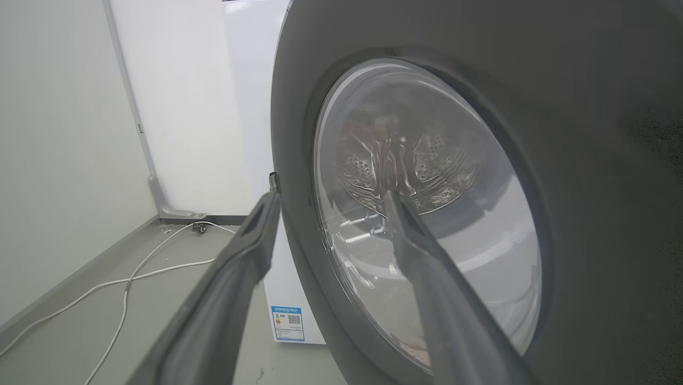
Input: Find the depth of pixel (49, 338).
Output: about 71.0 cm
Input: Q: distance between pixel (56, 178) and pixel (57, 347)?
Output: about 47.9 cm
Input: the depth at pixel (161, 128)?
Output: about 106.8 cm
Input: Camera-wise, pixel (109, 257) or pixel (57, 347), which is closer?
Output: pixel (57, 347)
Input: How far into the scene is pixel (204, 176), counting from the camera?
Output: about 114.8 cm
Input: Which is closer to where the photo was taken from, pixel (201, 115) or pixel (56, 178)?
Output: pixel (56, 178)
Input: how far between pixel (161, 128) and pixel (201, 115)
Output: about 19.0 cm
